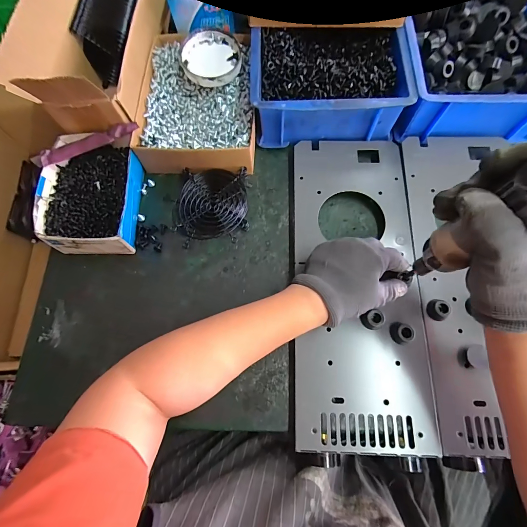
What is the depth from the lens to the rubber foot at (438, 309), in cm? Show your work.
Opposite edges: (425, 310), (450, 310)
True size parallel to the image plane: about 2.9 cm
Size in pixels = 450 - 425 = 25 px
Focal length: about 290 px
Depth = focal length * true size / size in pixels = 290 * 2.9 / 25 = 33.6 cm
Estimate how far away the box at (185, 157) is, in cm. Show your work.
Opposite edges: (175, 33), (175, 174)
True size parallel to the image plane: about 20.9 cm
Size in pixels = 174 - 33 = 141 px
Depth = focal length * true size / size in pixels = 290 * 20.9 / 141 = 43.0 cm
